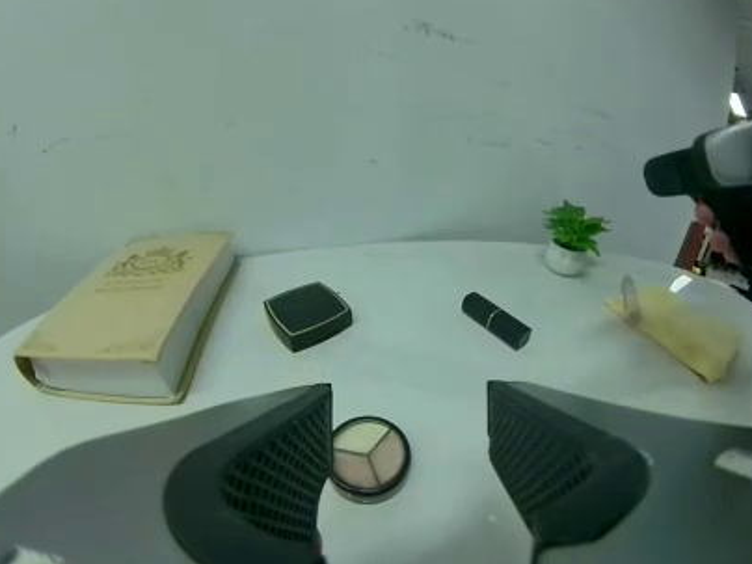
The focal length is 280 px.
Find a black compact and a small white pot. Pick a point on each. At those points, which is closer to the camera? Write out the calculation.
Black compact: at (308, 315), depth ≈ 23.9 cm
Small white pot: at (564, 261), depth ≈ 37.0 cm
Depths: 23.9 < 37.0
Closer: black compact
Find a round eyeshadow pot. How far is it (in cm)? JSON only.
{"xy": [371, 451], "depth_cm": 14.1}
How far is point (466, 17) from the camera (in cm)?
33.6
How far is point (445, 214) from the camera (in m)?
0.465
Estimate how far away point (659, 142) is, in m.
0.700
